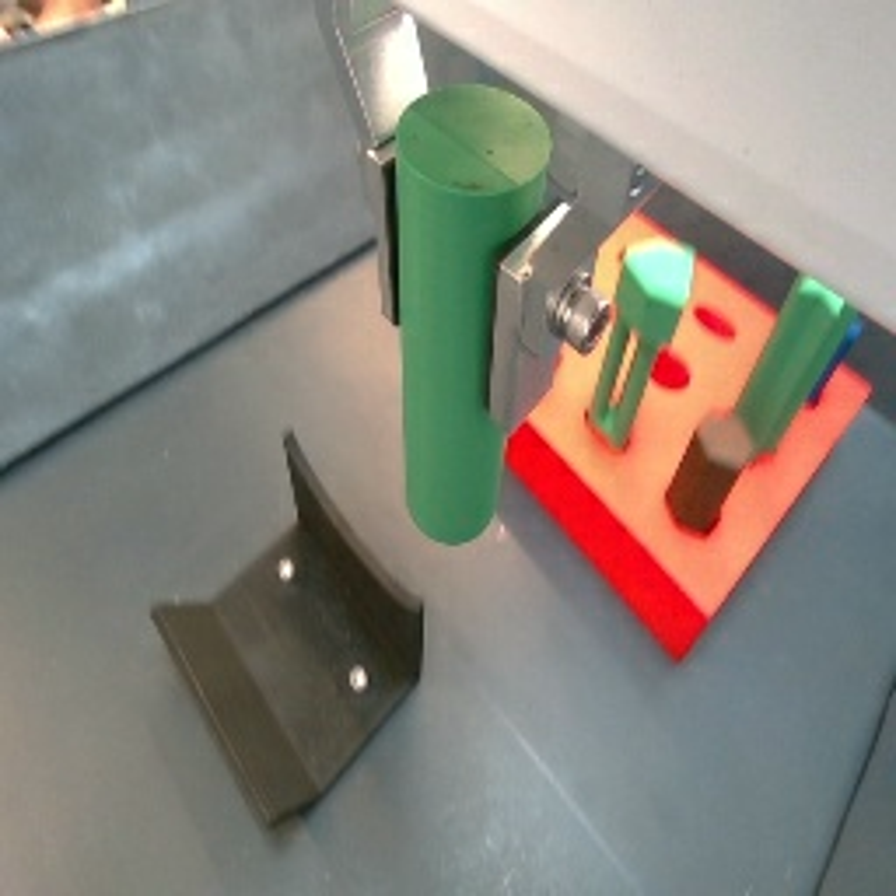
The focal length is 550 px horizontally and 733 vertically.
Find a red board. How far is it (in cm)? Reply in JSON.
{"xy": [610, 502], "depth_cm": 35.0}
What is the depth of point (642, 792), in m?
0.312
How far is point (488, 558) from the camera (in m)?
0.383
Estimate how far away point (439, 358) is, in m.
0.141
